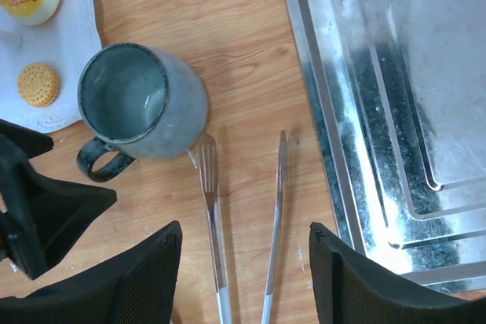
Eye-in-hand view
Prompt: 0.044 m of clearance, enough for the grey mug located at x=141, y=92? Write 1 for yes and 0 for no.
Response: 0

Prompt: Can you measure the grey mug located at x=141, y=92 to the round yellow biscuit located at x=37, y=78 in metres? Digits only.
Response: 0.139

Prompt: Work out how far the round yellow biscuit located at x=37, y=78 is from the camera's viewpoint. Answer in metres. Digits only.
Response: 0.366

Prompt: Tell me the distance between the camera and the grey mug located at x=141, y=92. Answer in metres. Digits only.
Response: 0.324

